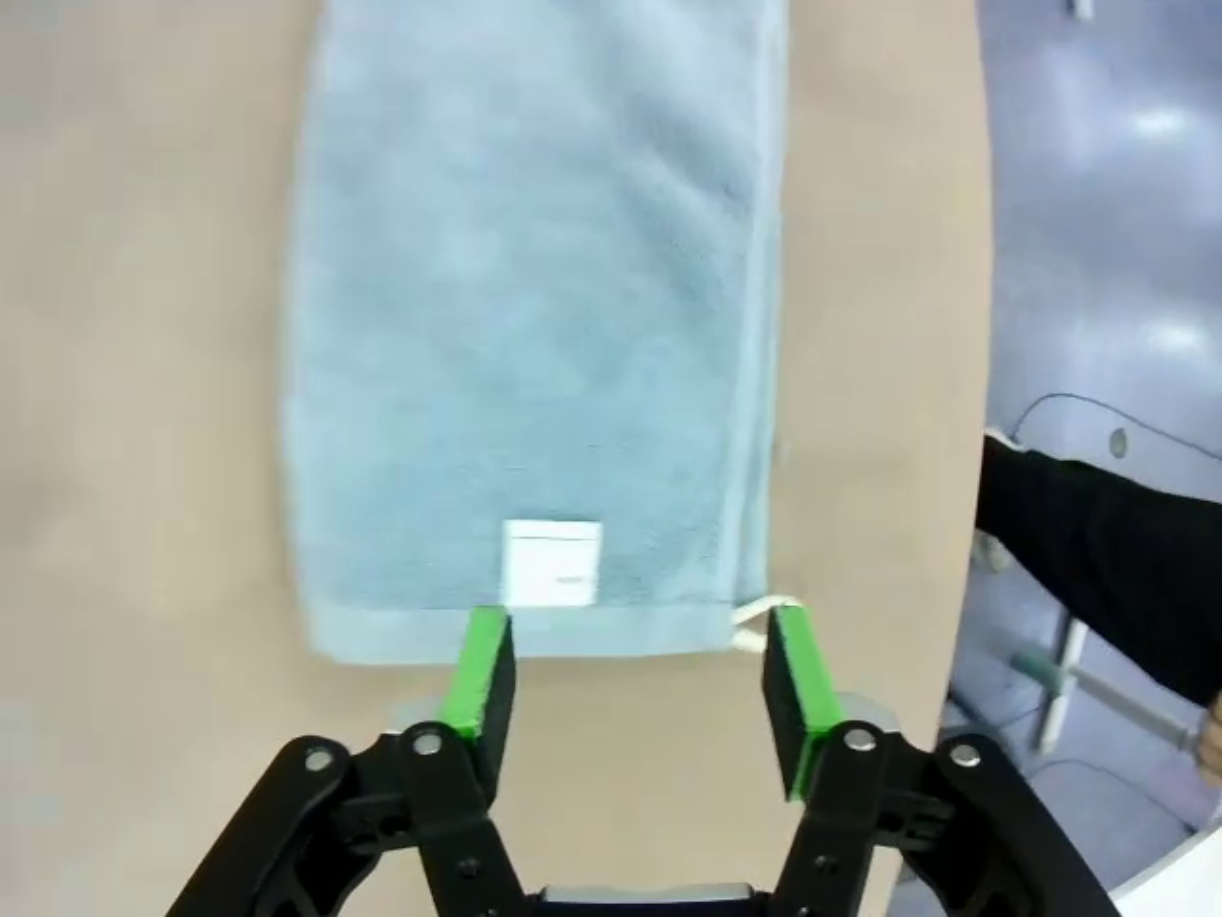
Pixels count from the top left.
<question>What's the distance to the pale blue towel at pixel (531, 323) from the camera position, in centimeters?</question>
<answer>About 23.1 cm</answer>
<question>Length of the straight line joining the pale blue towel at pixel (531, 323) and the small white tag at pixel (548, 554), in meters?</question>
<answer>About 0.082 m</answer>
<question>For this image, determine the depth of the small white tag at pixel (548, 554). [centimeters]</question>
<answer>About 24.8 cm</answer>
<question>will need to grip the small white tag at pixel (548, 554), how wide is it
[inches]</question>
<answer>About 1.3 in</answer>
